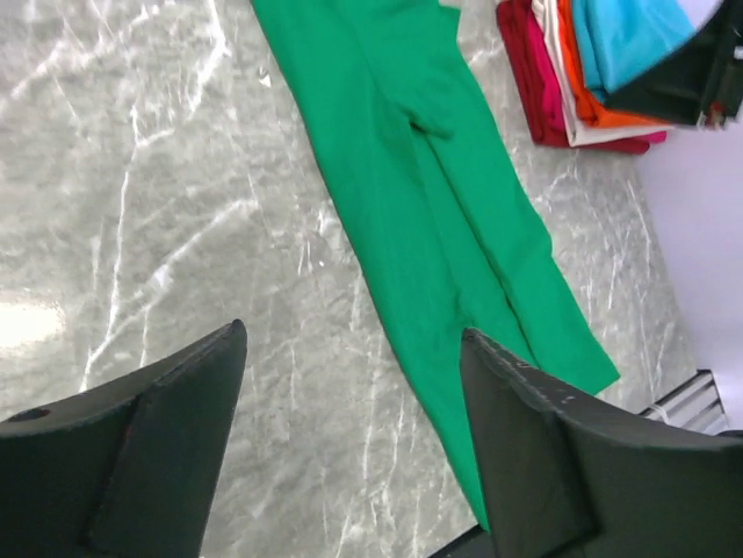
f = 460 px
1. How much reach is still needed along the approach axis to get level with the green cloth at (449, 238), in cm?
24 cm
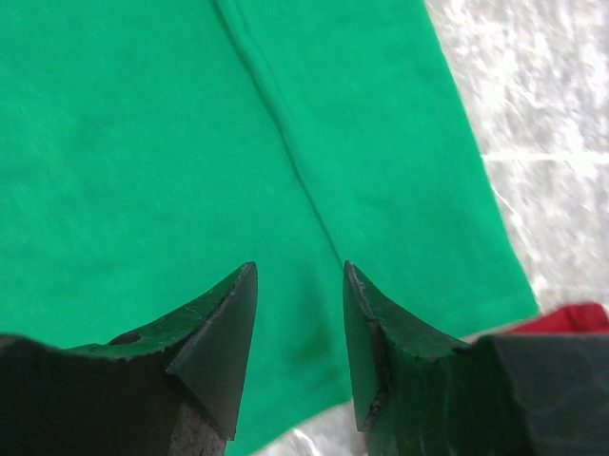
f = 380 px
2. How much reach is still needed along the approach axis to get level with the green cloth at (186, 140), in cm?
8 cm
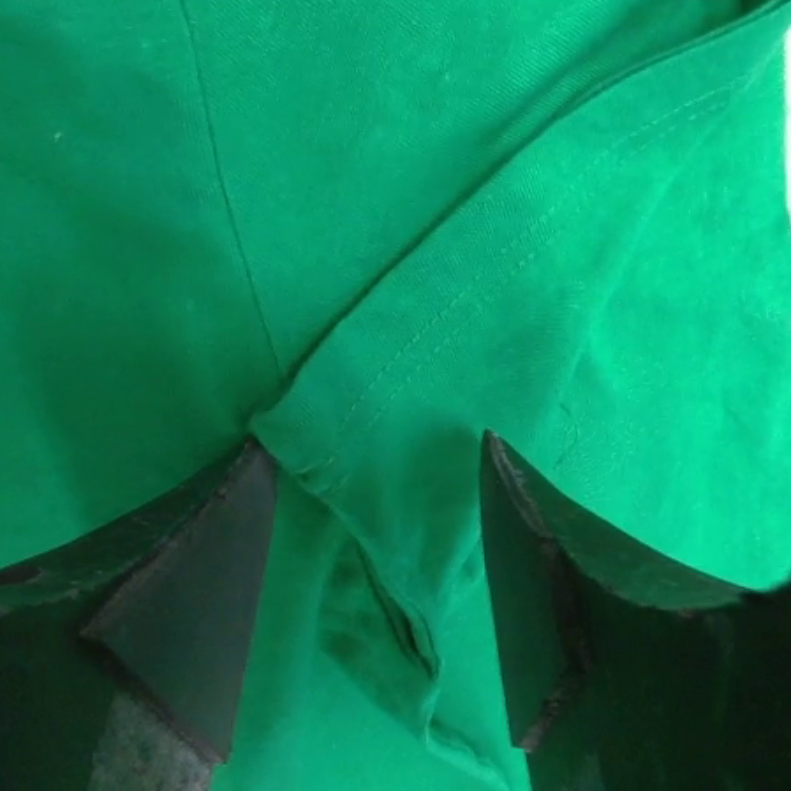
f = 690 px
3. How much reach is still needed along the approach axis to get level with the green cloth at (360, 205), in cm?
3 cm
